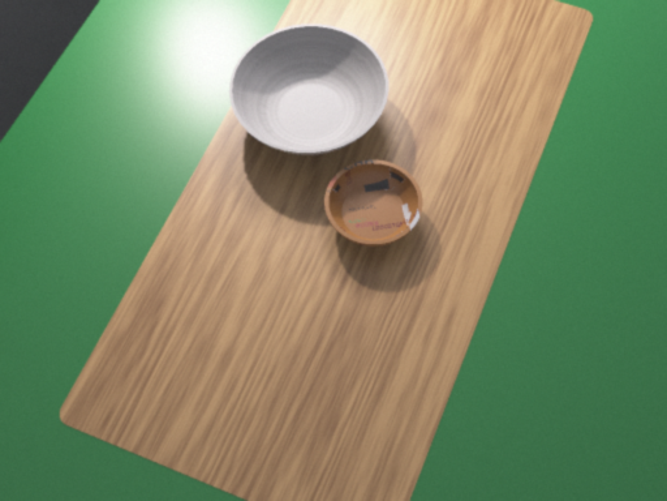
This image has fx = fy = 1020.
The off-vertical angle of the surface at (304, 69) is 55°.
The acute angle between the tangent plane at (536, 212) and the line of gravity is 90°.
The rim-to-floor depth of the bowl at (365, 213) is 0.8 in.
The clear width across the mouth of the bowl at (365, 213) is 3.3 in.
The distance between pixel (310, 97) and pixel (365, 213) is 5.8 in.
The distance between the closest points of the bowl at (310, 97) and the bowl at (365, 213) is 0.7 in.
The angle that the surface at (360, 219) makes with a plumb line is 90°.
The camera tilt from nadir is 28°.
